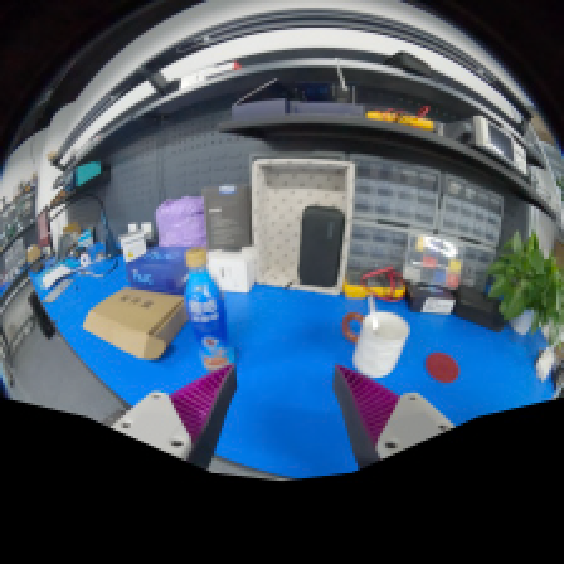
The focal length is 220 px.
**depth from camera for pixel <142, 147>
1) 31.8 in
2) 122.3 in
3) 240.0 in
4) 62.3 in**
1)

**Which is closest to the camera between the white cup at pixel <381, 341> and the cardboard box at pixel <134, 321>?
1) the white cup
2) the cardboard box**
1)

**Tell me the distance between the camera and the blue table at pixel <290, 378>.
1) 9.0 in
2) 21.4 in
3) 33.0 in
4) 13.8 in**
4)

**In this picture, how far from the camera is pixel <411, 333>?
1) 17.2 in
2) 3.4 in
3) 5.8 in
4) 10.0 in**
1)

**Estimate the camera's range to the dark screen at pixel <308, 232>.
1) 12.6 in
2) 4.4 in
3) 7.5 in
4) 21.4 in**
4)

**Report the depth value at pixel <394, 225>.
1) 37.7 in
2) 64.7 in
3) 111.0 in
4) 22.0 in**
4)

